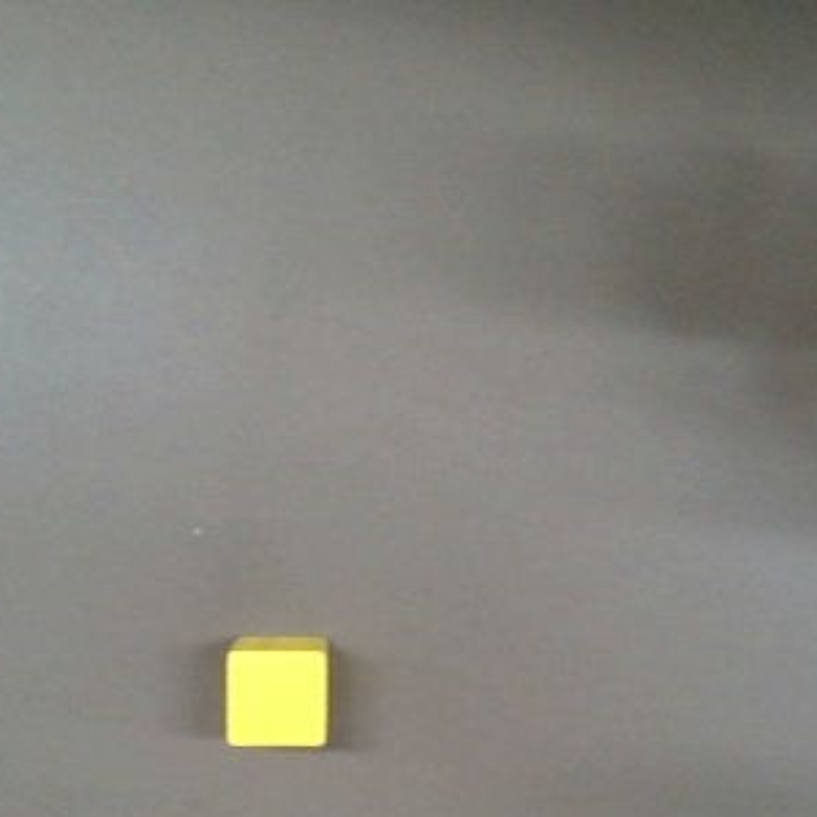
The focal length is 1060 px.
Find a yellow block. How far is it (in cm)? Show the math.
Position in the image: (276, 676)
Edge pixels: (277, 638), (277, 747)
Span in the image = 747 - 638 = 109 px
Actual span: about 5.5 cm
Distance = focal length * actual span / span in the image = 1060 * 5.5 / 109 = 53.5 cm
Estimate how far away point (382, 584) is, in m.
0.574
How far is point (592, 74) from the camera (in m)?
0.549
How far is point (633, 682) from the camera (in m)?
0.579
